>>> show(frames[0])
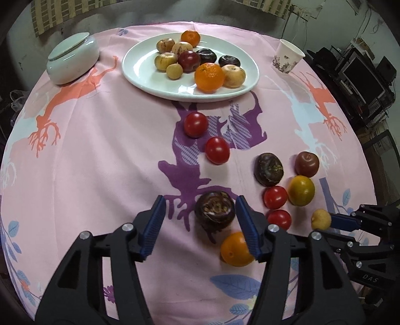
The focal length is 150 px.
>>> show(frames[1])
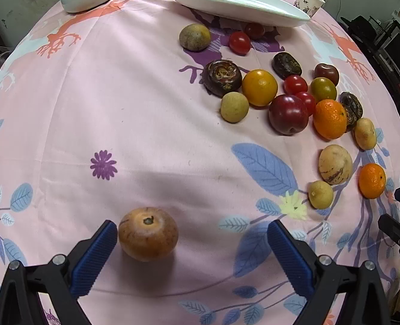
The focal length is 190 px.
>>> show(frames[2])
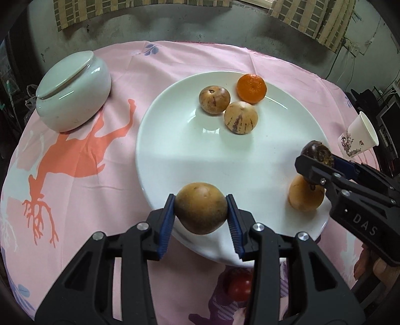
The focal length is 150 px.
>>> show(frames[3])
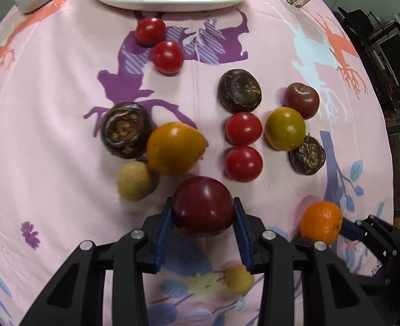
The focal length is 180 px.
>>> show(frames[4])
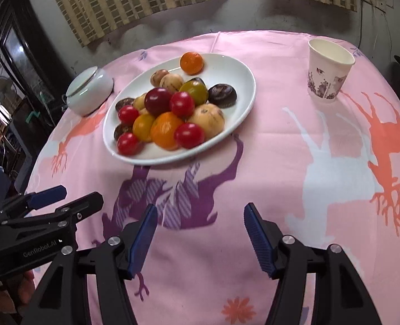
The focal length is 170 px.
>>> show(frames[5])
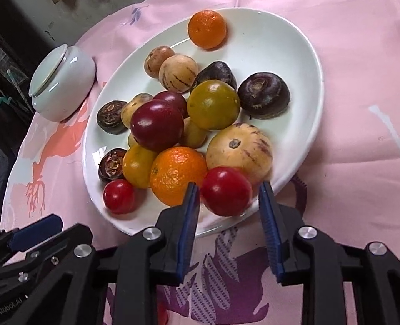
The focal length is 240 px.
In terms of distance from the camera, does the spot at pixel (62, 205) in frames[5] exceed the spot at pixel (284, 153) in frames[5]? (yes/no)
yes

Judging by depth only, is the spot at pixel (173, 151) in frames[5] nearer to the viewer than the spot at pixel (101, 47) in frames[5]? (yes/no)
yes

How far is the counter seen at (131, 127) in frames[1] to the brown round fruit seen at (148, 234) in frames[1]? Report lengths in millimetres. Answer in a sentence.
I'd say 99 mm.

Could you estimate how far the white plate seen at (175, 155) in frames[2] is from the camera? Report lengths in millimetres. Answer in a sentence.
That's 165 mm.

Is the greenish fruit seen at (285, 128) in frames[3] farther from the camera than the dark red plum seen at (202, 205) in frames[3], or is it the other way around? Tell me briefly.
The greenish fruit, I'd say.

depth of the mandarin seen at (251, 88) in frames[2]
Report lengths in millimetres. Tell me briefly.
About 193 mm.

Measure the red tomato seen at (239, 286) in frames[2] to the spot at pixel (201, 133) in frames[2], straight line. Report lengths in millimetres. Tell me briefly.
Close to 170 mm.

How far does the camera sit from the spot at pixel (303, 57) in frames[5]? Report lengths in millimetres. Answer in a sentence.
I'd say 169 mm.

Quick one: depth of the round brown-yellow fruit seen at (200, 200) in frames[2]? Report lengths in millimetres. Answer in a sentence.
The depth is 100 mm.

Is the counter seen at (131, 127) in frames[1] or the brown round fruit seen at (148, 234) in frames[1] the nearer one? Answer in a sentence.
The closer one is the brown round fruit.

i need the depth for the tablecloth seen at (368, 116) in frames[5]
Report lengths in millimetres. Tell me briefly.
148 mm or so.

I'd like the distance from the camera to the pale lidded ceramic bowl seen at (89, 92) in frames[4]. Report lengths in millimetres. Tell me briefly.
Looks like 319 mm.

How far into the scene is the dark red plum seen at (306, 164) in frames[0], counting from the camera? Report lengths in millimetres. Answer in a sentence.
It's 177 mm away.

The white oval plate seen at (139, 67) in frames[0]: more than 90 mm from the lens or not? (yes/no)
yes

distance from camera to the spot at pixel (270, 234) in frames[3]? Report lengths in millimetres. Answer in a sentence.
The spot at pixel (270, 234) in frames[3] sits about 78 mm away.

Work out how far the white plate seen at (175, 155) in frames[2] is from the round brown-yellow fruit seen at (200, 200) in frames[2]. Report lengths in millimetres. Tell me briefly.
Approximately 77 mm.

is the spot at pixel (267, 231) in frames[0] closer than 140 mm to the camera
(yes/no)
yes

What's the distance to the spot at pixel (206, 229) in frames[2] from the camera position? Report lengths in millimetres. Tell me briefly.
Roughly 101 mm from the viewpoint.

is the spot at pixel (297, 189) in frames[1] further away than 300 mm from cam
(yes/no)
no

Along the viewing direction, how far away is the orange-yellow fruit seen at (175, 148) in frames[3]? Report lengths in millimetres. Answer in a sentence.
It's roughly 110 mm from the lens.

